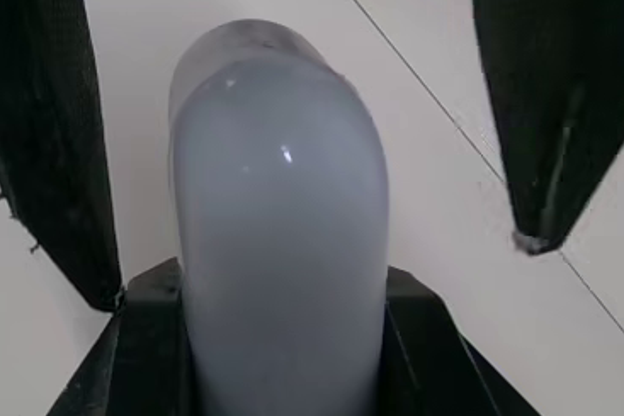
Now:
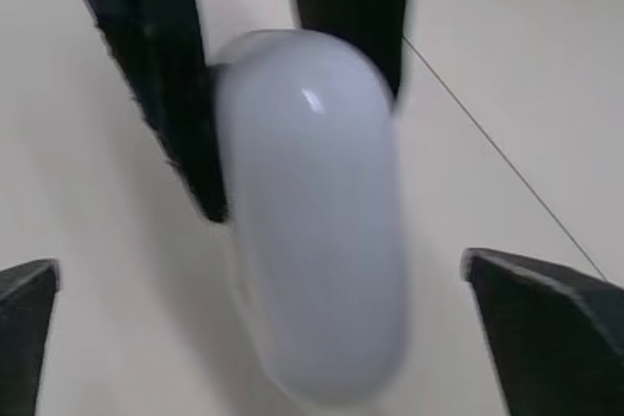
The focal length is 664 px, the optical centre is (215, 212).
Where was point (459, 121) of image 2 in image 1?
[440, 121]
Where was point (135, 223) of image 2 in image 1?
hidden
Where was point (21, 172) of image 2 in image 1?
out of view
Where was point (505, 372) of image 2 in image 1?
on the gripper
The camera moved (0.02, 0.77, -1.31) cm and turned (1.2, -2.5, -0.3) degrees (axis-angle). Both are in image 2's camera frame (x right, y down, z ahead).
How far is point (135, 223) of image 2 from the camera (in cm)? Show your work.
Same point in image 1: hidden, so can't triangulate
Estimated depth ≈ 21.2 cm
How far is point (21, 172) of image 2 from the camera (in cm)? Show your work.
Same point in image 1: out of view, so can't triangulate
Estimated depth ≈ 21.5 cm
